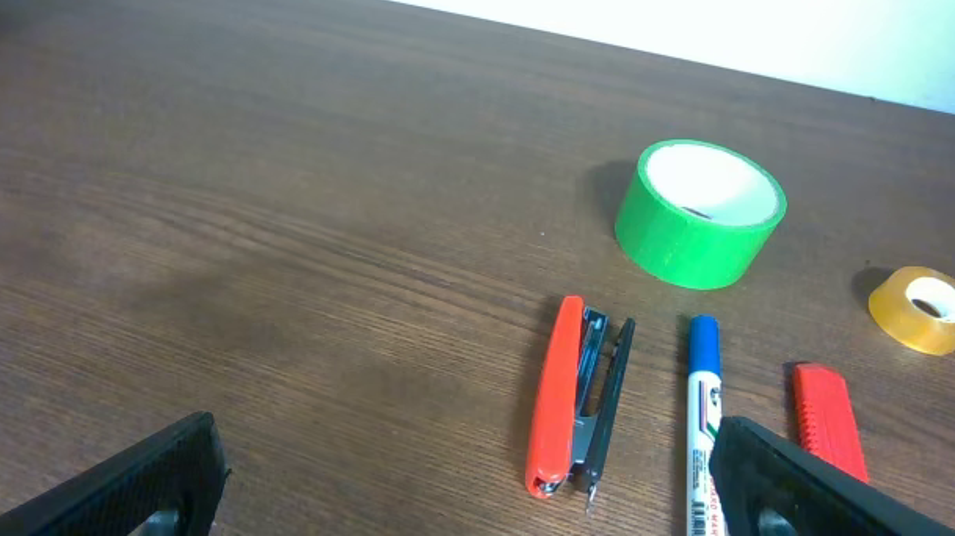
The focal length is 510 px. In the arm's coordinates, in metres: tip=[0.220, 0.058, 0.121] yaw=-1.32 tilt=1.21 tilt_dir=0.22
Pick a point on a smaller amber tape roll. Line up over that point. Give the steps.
Smaller amber tape roll: at (922, 306)
Spot straight below the gripper: below the image
Error right in the image ≈ 0.293 m
Error up in the image ≈ 0.159 m
Image right, in the arm's axes = (cos(yaw), sin(yaw)) = (cos(-1.32), sin(-1.32)) = (0.248, -0.969)
Image up, in the arm's axes = (-sin(yaw), cos(yaw)) = (0.969, 0.248)
Move = error right × image right + error up × image up = 0.293 × (0.248, -0.969) + 0.159 × (0.969, 0.248) = (0.227, -0.244) m
Goal = tip + move = (0.220, 0.058) + (0.227, -0.244) = (0.447, -0.186) m
Distance to move = √(0.227² + (-0.244)²) = 0.333 m
Lined up to begin with (within 0.02 m)? 0.333 ≥ 0.02, so no
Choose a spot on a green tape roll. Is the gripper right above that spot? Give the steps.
Green tape roll: at (706, 232)
Spot straight below the gripper: below the image
Error right in the image ≈ 0.138 m
Error up in the image ≈ 0.166 m
Image right, in the arm's axes = (cos(yaw), sin(yaw)) = (cos(-1.32), sin(-1.32)) = (0.248, -0.969)
Image up, in the arm's axes = (-sin(yaw), cos(yaw)) = (0.969, 0.248)
Move = error right × image right + error up × image up = 0.138 × (0.248, -0.969) + 0.166 × (0.969, 0.248) = (0.195, -0.093) m
Goal = tip + move = (0.220, 0.058) + (0.195, -0.093) = (0.415, -0.035) m
Distance to move = √(0.195² + (-0.093)²) = 0.216 m
Lined up (within 0.02 m)? 0.216 ≥ 0.02, so no
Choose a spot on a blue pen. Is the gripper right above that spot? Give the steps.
Blue pen: at (700, 431)
Spot straight below the gripper: below the image
Error right in the image ≈ 0.115 m
Error up in the image ≈ 0.065 m
Image right, in the arm's axes = (cos(yaw), sin(yaw)) = (cos(-1.32), sin(-1.32)) = (0.248, -0.969)
Image up, in the arm's axes = (-sin(yaw), cos(yaw)) = (0.969, 0.248)
Move = error right × image right + error up × image up = 0.115 × (0.248, -0.969) + 0.065 × (0.969, 0.248) = (0.092, -0.095) m
Goal = tip + move = (0.220, 0.058) + (0.092, -0.095) = (0.312, -0.037) m
Distance to move = √(0.092² + (-0.095)²) = 0.132 m
Lined up (within 0.02 m)? 0.132 ≥ 0.02, so no
